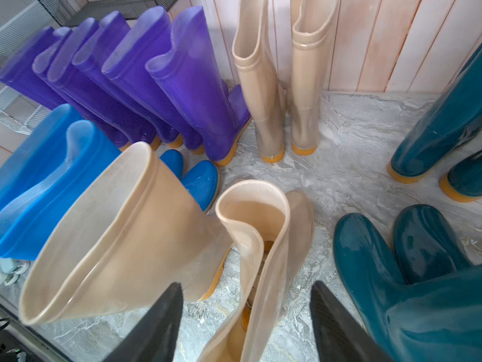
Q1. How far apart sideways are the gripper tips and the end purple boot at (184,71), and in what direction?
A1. That's 9.7 centimeters to the left.

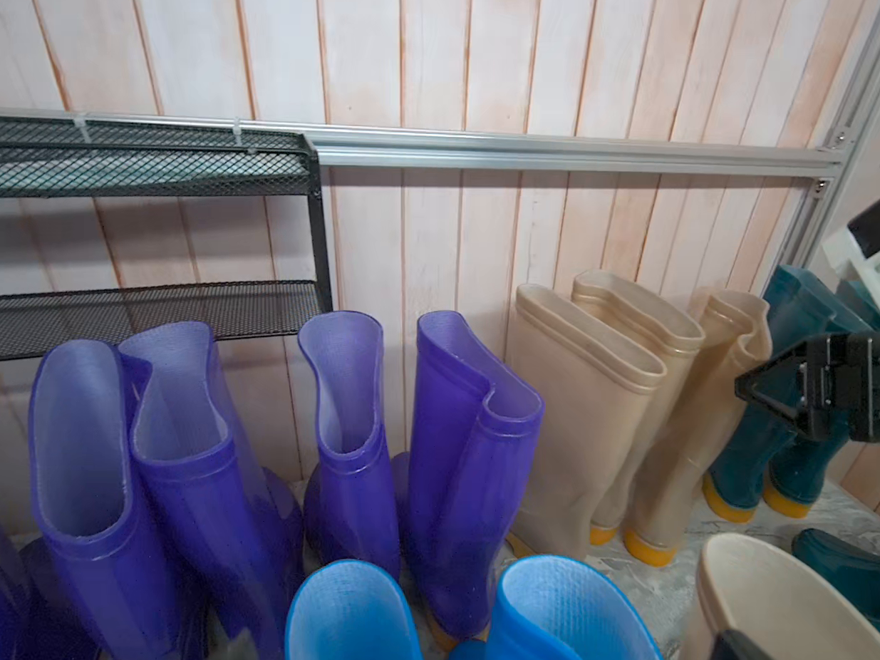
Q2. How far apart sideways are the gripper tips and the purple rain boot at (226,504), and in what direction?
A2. That's 14.5 centimeters to the left.

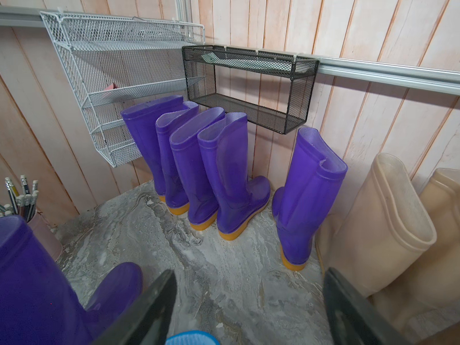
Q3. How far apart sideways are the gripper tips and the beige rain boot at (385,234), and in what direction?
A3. That's 16.6 centimeters to the right.

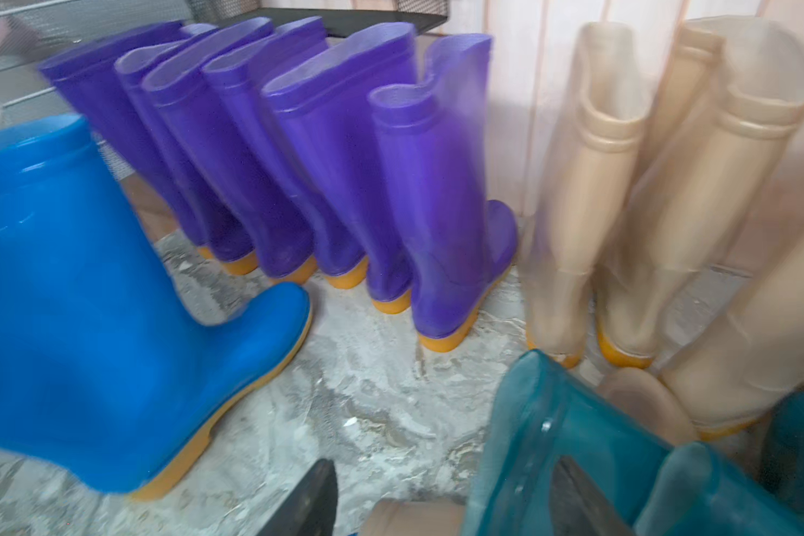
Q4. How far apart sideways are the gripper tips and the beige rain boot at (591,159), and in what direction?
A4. That's 8.2 centimeters to the right.

